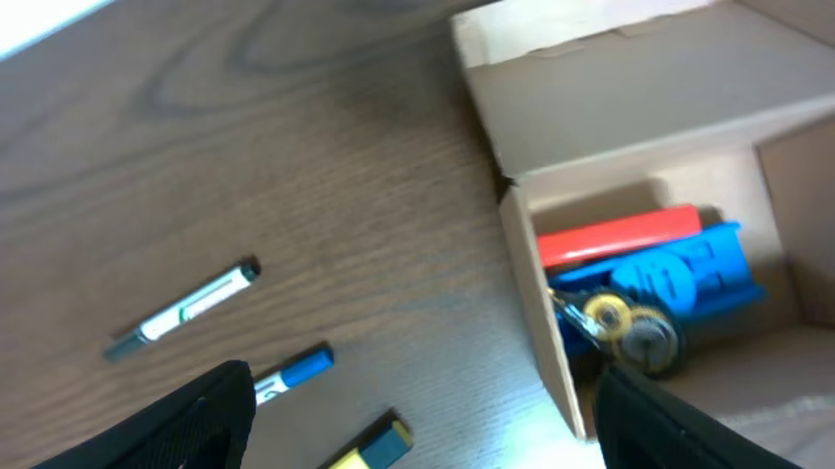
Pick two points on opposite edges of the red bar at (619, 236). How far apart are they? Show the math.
Physical size: about 2.1 cm
Edge pixels: (616, 220), (623, 252)
Size in pixels = sqrt((623 - 616)^2 + (252 - 220)^2) = 33 px
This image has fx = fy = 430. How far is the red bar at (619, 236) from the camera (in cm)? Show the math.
Depth = focal length * physical size / size in pixels = 430 * 2.1 / 33 = 27.4 cm
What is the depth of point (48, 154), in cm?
35.6
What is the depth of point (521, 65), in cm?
30.1
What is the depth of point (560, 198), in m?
0.31
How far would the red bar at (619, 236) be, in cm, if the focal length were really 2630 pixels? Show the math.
Depth = focal length * physical size / size in pixels = 2630 * 2.1 / 33 = 167.4 cm
